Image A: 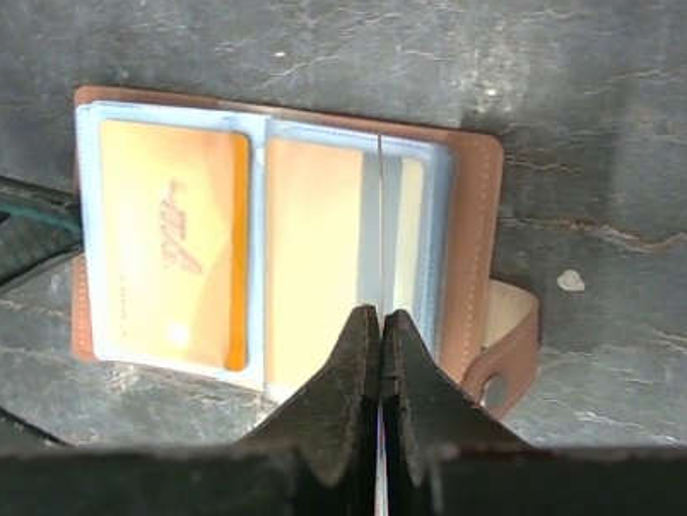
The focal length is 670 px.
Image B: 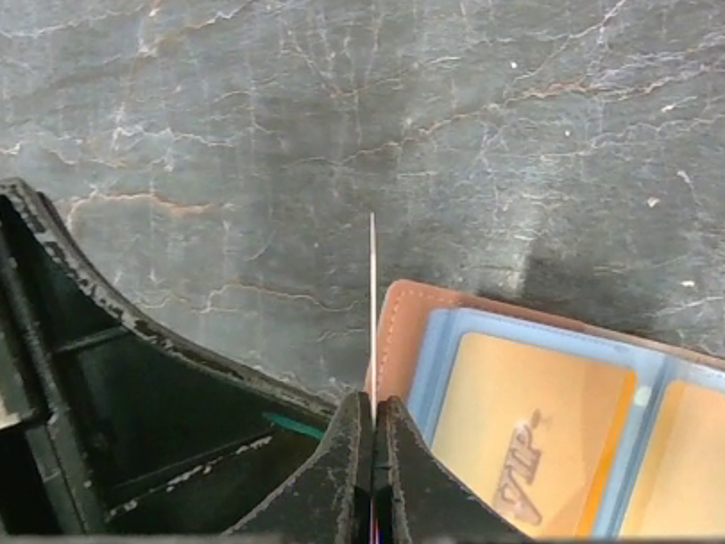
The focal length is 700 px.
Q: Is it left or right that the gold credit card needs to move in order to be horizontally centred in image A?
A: right
